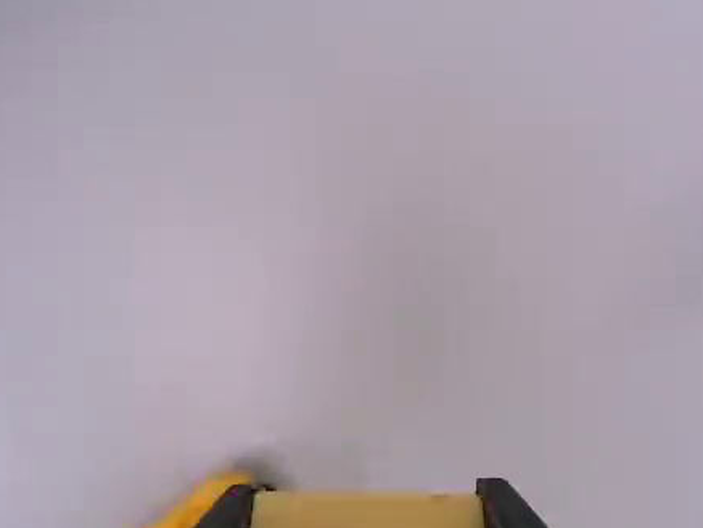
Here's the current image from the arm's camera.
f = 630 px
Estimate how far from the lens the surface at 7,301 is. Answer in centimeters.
It's roughly 21.6 cm from the lens.
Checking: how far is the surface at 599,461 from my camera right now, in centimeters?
21.1 cm, roughly.
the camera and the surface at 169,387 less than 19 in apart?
yes
